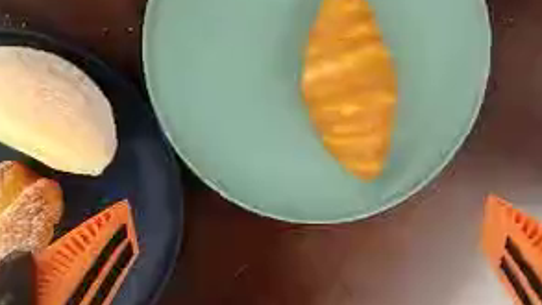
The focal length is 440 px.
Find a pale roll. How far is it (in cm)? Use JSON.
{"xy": [34, 108], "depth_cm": 27.2}
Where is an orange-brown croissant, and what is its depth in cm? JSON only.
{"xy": [346, 80], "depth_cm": 30.8}
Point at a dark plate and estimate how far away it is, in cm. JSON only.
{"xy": [158, 250], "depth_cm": 34.0}
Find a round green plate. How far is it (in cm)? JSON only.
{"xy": [226, 41], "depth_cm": 32.0}
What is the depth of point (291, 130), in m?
0.330
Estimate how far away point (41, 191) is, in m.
0.299
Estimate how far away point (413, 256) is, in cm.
36.3
